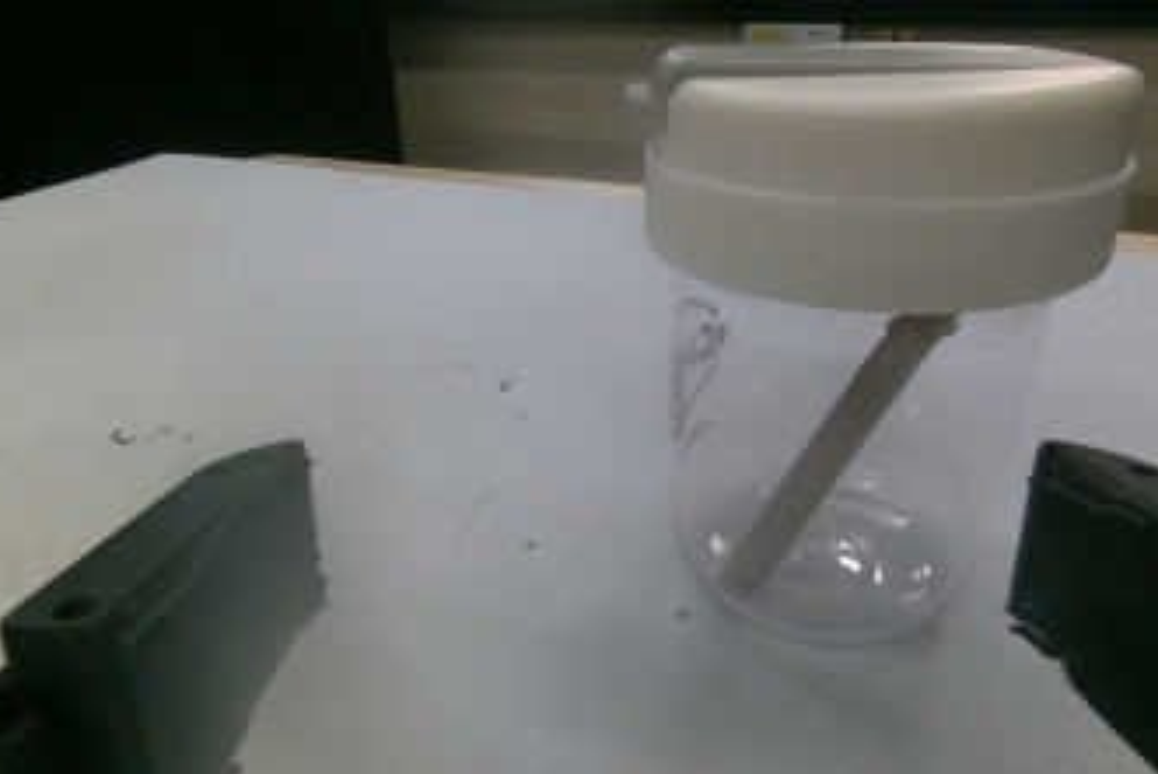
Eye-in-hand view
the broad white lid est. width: 33 mm
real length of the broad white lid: 75 mm
